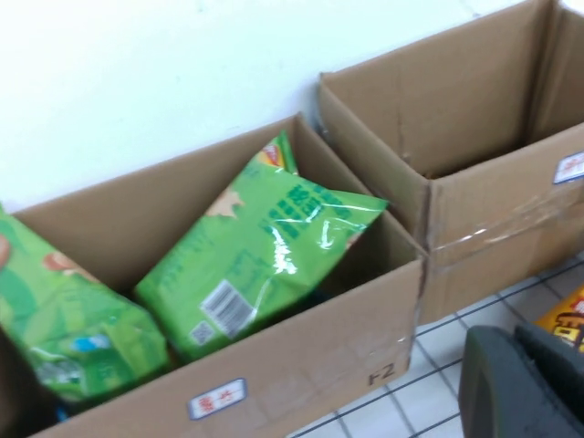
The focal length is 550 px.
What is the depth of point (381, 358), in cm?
43.9
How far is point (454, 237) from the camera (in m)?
0.430
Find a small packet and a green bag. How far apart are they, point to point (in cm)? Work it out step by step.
Small packet: pixel (562, 321), depth ~ 44.2 cm
Green bag: pixel (275, 233), depth ~ 41.3 cm
Difference in the image plane ~ 23.9 cm
Depth difference = 44.2 - 41.3 = 2.9 cm
Straight-line distance = sqrt(difference in the image plane**2 + depth difference**2) = sqrt(23.9**2 + 2.9**2) = 24.1 cm
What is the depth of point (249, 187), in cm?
43.3
